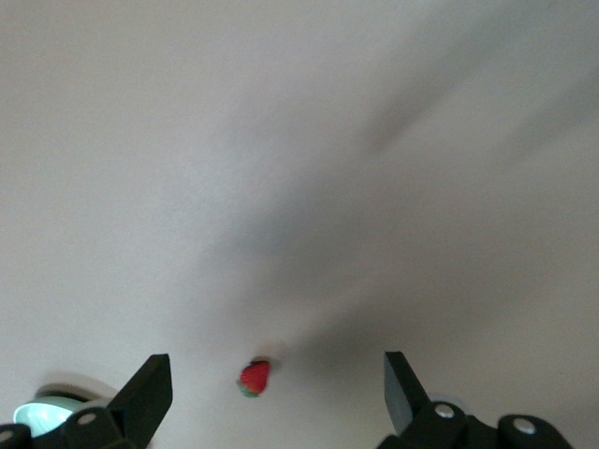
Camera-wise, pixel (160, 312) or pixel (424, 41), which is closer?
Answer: Pixel (424, 41)
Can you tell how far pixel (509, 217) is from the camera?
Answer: 25.4 centimeters
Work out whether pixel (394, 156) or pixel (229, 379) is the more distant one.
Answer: Pixel (229, 379)
